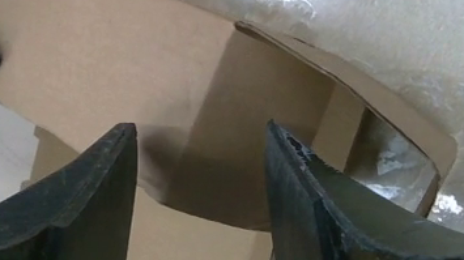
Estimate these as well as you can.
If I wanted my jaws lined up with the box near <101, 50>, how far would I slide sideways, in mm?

left: 31 mm

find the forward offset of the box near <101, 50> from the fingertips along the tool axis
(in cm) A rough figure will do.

3 cm

